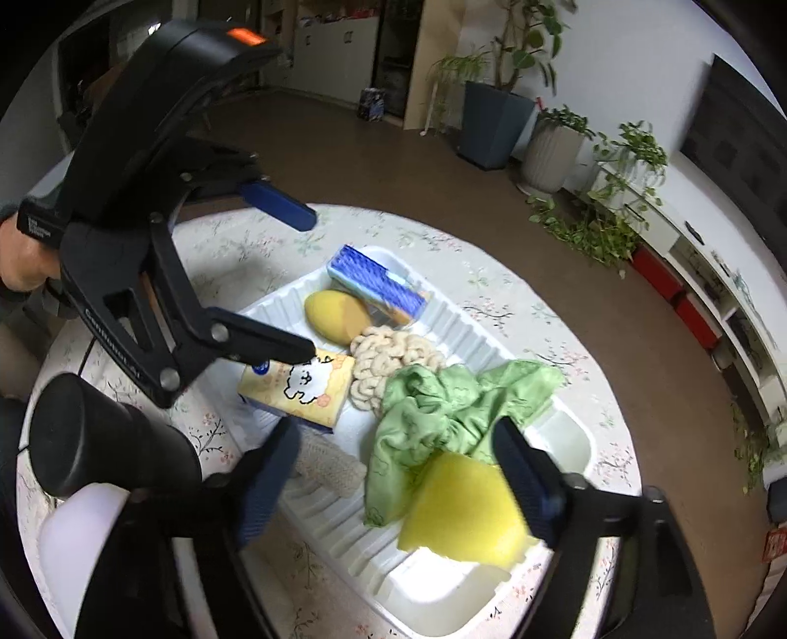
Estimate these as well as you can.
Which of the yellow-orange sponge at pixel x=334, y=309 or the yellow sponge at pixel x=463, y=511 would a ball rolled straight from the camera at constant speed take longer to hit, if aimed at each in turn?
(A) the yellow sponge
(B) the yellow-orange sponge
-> B
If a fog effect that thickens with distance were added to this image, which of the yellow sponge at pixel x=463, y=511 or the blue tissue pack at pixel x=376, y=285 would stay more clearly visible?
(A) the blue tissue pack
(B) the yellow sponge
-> B
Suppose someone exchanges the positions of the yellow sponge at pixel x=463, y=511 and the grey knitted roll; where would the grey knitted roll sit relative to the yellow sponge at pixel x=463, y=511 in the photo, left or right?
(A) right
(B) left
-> A
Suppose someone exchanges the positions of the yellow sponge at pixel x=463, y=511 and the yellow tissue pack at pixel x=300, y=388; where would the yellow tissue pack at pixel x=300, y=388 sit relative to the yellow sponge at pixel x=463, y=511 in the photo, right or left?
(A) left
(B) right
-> B
